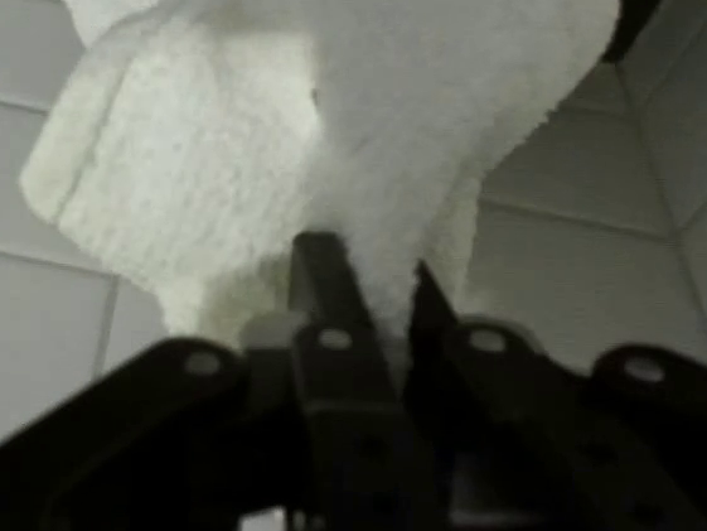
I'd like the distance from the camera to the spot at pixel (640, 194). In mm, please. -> about 425 millimetres
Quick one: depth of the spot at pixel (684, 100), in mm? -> about 430 millimetres
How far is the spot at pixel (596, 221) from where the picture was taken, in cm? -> about 40.7 centimetres
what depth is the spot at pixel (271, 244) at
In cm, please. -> about 15.4 centimetres
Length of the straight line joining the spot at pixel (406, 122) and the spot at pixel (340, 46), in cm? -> about 1.7 centimetres
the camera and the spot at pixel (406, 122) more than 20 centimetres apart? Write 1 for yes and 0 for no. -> 0
